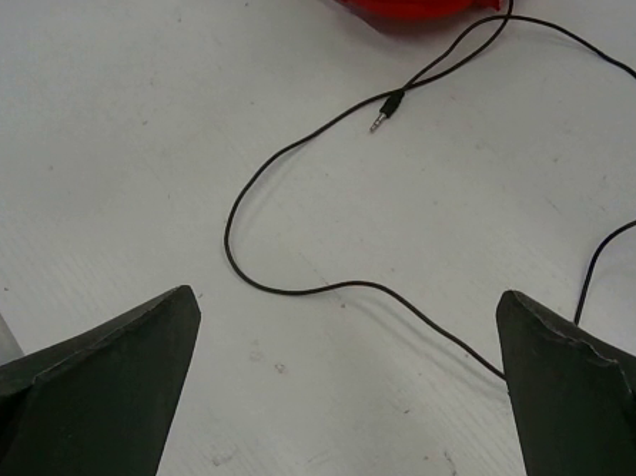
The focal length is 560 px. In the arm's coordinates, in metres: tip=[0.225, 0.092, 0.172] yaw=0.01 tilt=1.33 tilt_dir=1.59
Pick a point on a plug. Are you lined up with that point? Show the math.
Plug: at (384, 116)
Spot straight below the gripper: (365, 401)
Gap right in the image ≈ 0.010 m
Gap up in the image ≈ 0.178 m
Image right, in the arm's axes = (cos(yaw), sin(yaw)) = (cos(0.01), sin(0.01)) = (1.000, 0.010)
Image up, in the arm's axes = (-sin(yaw), cos(yaw)) = (-0.010, 1.000)
Move = gap right × image right + gap up × image up = 0.010 × (1.000, 0.010) + 0.178 × (-0.010, 1.000) = (0.008, 0.178) m
Goal = tip + move = (0.225, 0.092) + (0.008, 0.178) = (0.233, 0.270) m
Distance to move = √(0.008² + 0.178²) = 0.178 m
Lined up (within 0.02 m)? 0.178 ≥ 0.02, so no
